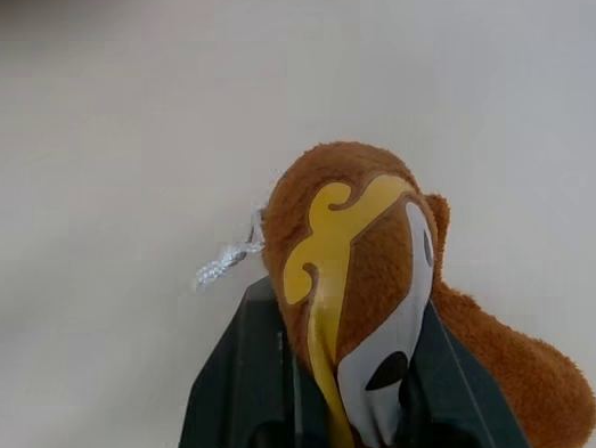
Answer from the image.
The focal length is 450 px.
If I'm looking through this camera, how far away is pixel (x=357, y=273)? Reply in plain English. 63 millimeters.
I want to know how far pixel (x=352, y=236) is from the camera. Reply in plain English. I'd say 65 millimeters.
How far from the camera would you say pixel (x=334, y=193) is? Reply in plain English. Close to 69 millimeters.
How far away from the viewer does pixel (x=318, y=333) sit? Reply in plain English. Its depth is about 63 millimeters.
